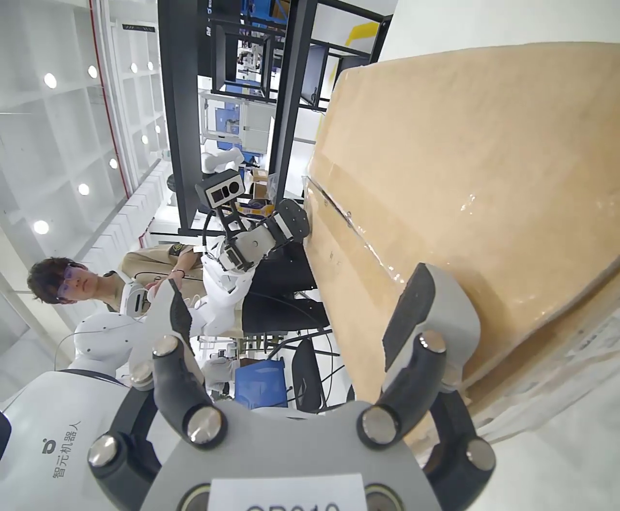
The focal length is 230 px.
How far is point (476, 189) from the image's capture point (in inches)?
3.44

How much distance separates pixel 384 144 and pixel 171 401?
169mm

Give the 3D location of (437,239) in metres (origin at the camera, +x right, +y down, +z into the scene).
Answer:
(0.060, -0.006, 0.105)

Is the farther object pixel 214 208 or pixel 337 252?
pixel 214 208

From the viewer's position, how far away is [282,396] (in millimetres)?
1344

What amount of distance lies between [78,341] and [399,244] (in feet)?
2.16

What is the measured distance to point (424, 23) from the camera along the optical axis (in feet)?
1.14

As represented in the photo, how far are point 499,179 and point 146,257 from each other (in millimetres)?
1280

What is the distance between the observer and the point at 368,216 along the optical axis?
0.17m

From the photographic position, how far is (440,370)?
6.5 cm

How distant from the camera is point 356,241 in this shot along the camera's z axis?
7.31 inches

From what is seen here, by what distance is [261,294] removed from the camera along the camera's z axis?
104.8 centimetres

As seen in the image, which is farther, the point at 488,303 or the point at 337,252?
the point at 337,252

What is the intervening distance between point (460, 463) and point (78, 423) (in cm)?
52.4

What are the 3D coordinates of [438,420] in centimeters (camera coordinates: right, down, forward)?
(4.2, 5.3, 7.1)

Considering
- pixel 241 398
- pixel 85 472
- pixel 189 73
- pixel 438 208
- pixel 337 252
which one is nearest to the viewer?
pixel 438 208

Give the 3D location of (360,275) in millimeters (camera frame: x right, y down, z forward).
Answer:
(42, 17, 179)

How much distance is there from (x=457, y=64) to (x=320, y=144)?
0.21m

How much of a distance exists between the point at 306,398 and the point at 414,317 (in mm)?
1351

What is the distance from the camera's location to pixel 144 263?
105.1cm

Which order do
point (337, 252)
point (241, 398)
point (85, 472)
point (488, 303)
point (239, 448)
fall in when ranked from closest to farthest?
point (239, 448) → point (488, 303) → point (337, 252) → point (85, 472) → point (241, 398)

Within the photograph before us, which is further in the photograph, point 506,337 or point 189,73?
point 189,73

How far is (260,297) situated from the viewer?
1047mm
